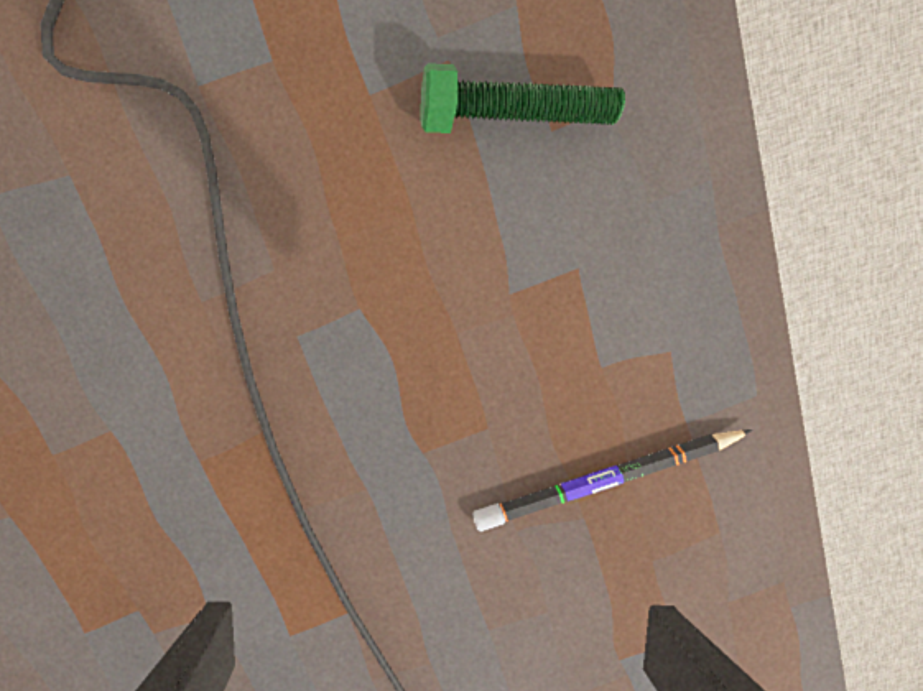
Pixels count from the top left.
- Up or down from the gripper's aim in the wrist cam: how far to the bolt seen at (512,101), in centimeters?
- Up: 14.6 cm
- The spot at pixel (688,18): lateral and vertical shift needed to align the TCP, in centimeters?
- Right: 9.5 cm / up: 17.9 cm
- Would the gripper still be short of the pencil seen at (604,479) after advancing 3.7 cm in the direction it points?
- Yes
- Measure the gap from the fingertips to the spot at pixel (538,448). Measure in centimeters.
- Roughly 11.0 cm
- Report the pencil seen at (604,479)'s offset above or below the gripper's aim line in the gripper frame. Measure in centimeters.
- Up: 0.3 cm
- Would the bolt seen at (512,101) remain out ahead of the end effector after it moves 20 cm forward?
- No
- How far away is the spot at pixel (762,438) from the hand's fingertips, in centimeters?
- Roughly 18.3 cm
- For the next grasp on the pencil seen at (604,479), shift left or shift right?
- Right
